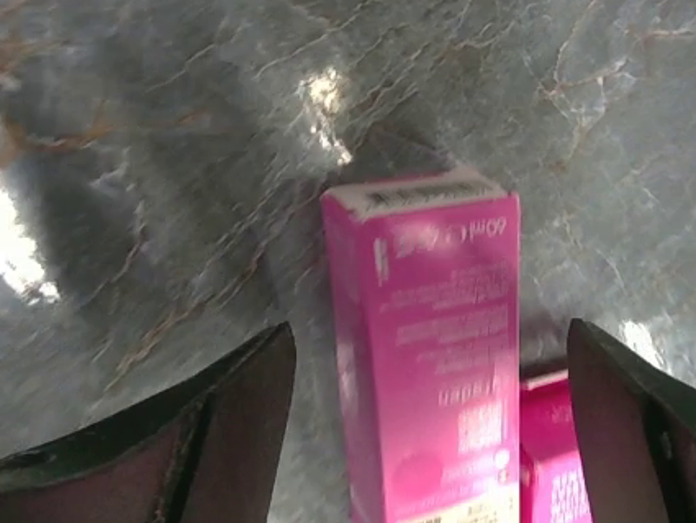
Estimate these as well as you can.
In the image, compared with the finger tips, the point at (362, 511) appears lower.
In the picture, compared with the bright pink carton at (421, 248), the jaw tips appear lower.
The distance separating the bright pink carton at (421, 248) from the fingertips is 27 mm.
